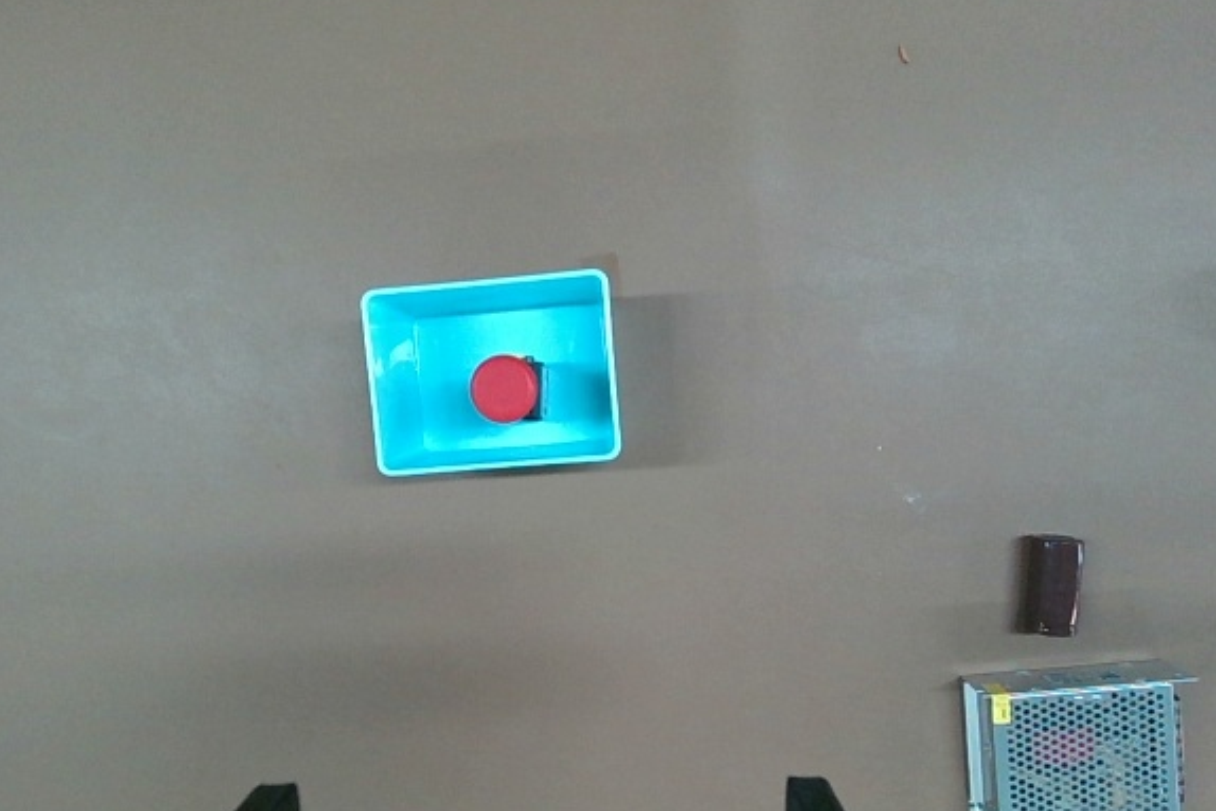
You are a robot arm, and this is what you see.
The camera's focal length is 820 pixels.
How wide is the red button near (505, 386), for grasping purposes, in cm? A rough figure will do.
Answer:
4 centimetres
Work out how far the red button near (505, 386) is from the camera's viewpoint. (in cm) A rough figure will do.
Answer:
46 centimetres
